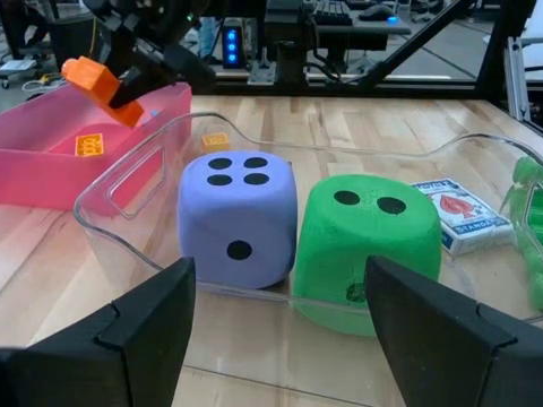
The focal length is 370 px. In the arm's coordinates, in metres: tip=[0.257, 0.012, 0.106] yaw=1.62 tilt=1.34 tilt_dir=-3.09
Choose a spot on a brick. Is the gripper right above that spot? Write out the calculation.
Brick: pixel (88, 77)
Spot straight below the gripper: below the image
Error right in the image ≈ -0.182 m
Error up in the image ≈ 0.315 m
Image right, in the arm's axes = (cos(yaw), sin(yaw)) = (cos(1.62), sin(1.62)) = (-0.049, 0.999)
Image up, in the arm's axes = (-sin(yaw), cos(yaw)) = (-0.999, -0.049)
Move = error right · image right + error up · image up = -0.182 · (-0.049, 0.999) + 0.315 · (-0.999, -0.049) = (-0.306, -0.197) m
New position = tip + move = (0.257, 0.012) + (-0.306, -0.197) = (-0.049, -0.185) m
Distance to move = √((-0.306)² + (-0.197)²) = 0.364 m
Lined up (within 0.02 m)? 0.364 ≥ 0.02, so no
